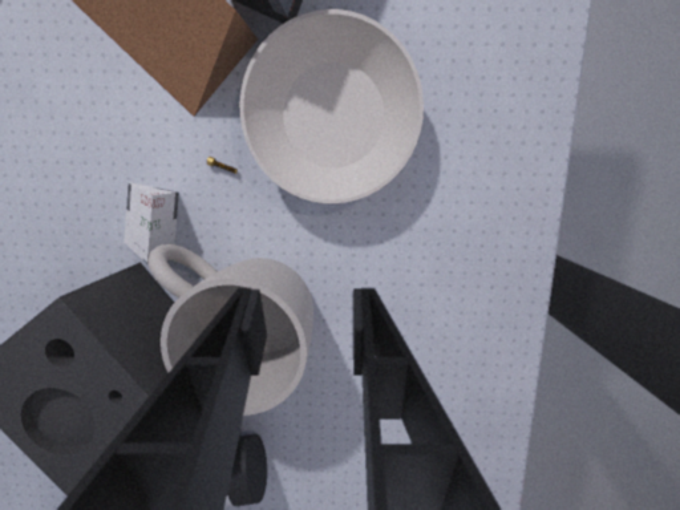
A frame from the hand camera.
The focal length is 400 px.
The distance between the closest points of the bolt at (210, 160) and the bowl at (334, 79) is 2.9 cm.
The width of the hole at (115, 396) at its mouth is 0.8 cm.
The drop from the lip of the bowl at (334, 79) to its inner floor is 2.4 cm.
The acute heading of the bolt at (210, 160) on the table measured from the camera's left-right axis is 21°.
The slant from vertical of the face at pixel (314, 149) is 90°.
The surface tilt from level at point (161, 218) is 90°.
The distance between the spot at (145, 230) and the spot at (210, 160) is 6.0 cm.
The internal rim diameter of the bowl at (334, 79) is 10.0 cm.
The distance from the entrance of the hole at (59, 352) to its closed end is 1.3 cm.
